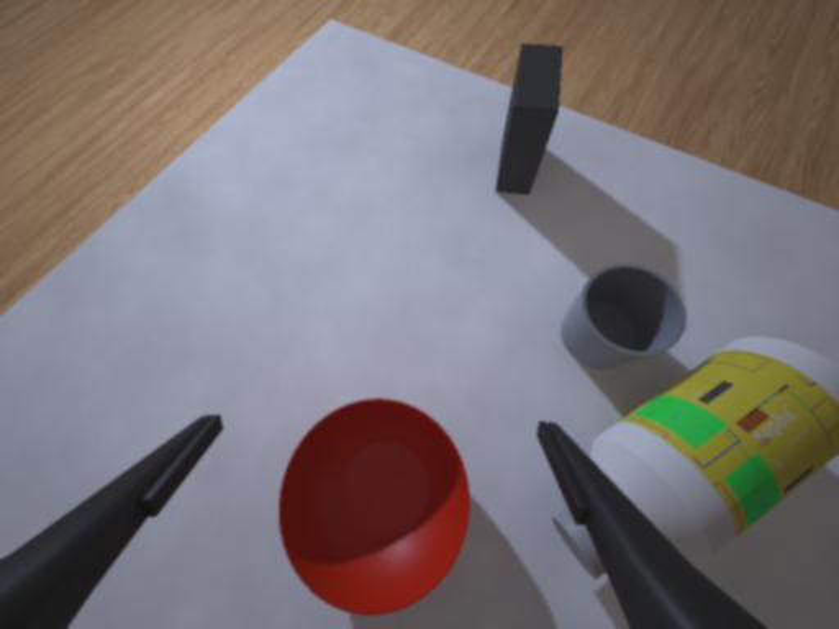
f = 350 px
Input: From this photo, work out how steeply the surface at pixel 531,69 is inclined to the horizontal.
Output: 0 deg
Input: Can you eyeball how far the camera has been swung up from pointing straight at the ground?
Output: 22 deg
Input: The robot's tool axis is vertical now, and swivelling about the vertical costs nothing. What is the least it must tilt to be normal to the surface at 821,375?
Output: 10 deg
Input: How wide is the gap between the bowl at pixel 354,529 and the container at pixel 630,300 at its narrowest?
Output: 10 centimetres
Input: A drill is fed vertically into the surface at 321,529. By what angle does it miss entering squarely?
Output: 51 deg
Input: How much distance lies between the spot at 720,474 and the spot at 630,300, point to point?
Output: 12 centimetres
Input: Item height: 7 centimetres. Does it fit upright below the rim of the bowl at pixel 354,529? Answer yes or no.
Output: no
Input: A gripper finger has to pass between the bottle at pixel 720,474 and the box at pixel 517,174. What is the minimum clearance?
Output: 17 centimetres
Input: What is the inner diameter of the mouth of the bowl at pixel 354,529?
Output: 10 centimetres
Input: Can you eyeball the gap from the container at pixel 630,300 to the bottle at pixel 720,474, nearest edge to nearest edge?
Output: 2 centimetres
